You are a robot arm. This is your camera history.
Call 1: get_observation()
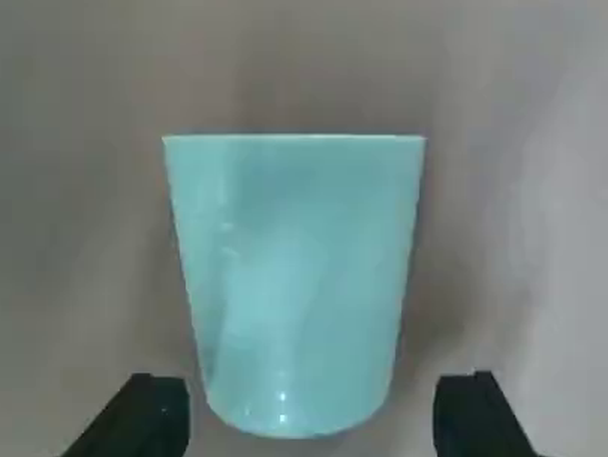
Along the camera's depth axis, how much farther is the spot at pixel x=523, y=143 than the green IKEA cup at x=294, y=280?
47 mm
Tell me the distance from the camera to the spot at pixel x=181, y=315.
215 mm
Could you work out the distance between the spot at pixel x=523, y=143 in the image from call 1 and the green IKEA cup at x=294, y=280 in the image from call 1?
101 mm
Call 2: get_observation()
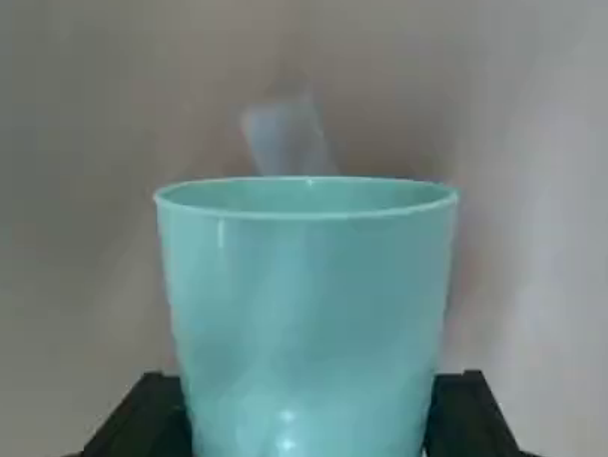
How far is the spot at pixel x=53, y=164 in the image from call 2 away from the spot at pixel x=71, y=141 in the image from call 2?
12 mm
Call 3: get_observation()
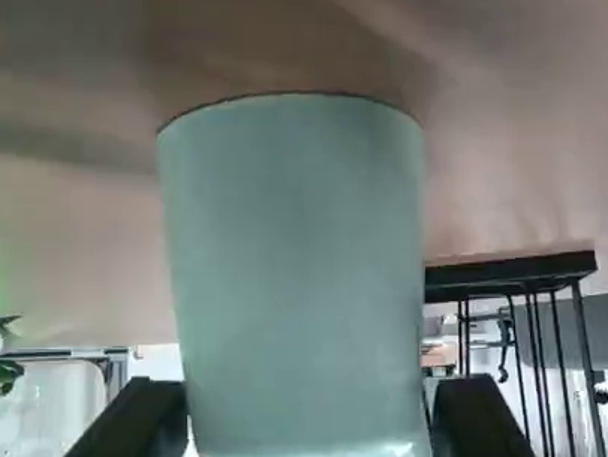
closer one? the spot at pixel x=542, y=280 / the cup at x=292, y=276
The cup at x=292, y=276
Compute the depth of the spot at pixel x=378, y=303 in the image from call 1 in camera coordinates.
155 mm
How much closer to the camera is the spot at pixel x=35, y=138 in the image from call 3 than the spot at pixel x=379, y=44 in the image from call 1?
47 mm
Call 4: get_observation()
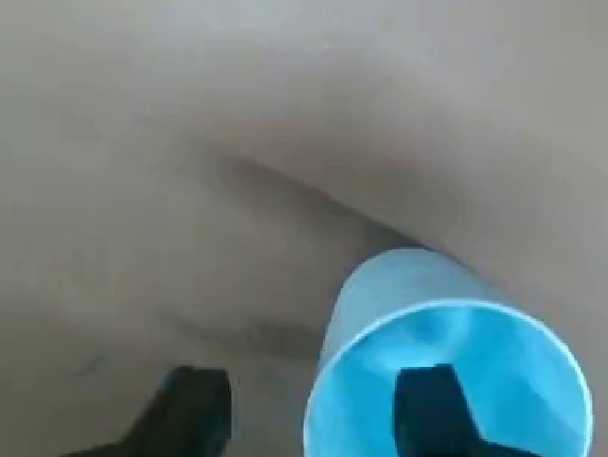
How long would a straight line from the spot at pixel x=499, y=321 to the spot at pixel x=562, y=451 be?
62 mm
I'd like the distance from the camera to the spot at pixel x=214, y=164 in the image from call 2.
238 mm
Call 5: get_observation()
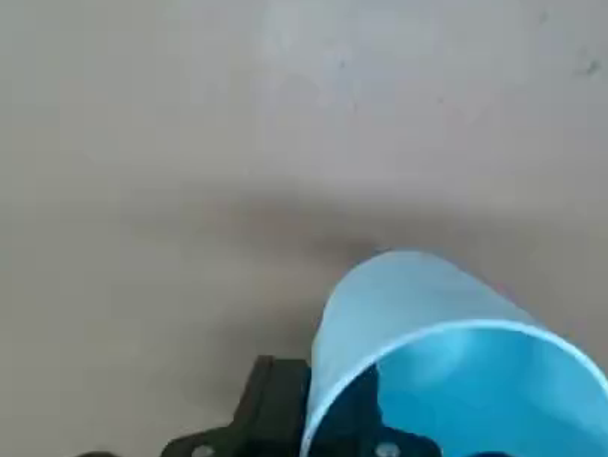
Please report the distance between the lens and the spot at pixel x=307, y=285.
331 mm
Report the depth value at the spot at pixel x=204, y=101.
318 mm
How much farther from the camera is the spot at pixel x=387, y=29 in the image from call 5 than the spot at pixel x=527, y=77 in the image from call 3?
171 mm
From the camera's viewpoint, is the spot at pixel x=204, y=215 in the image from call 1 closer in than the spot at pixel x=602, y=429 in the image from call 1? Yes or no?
Yes
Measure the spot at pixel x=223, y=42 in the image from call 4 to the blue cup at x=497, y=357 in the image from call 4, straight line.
152 mm
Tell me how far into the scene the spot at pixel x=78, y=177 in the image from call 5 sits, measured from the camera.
332 mm
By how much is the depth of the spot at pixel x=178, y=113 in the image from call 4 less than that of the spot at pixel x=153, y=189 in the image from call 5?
112 mm
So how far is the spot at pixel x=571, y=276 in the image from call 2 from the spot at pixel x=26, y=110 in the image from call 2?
232 mm
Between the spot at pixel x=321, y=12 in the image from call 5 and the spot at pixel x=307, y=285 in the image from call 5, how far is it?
149 mm
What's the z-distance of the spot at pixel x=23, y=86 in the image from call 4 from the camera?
216 mm
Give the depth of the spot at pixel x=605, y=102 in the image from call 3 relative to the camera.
147 mm
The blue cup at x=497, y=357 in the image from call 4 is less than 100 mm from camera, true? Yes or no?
No
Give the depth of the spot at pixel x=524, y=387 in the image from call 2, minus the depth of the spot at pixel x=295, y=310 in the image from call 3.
98 mm
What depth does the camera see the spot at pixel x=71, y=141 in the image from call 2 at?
248 mm
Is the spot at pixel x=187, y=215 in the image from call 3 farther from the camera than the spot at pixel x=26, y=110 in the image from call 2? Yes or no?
No
